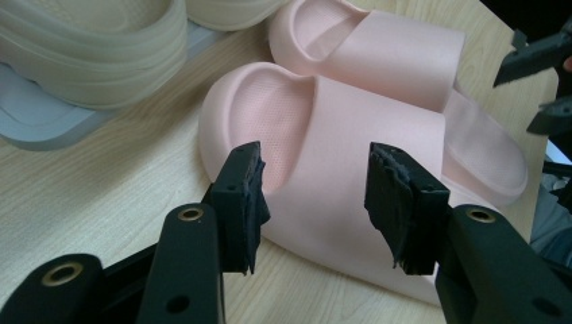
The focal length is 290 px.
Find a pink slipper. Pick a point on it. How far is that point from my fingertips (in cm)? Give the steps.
Where the fingertips would meet: pixel (312, 167), depth ≈ 11.2 cm
Pink slipper: pixel (315, 118), depth ≈ 16.2 cm
Forward = object depth - fingertip depth = 16.2 - 11.2 = 5.0 cm
Right of the fingertips ≈ 0.6 cm
Down from the fingertips ≈ -2.6 cm
Total distance = sqrt(forward^2 + right^2 + down^2) = sqrt(5.0^2 + 0.6^2 + (-2.6)^2) = 5.7 cm
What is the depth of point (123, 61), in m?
0.140
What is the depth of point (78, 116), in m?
0.163
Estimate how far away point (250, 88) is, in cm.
18.1
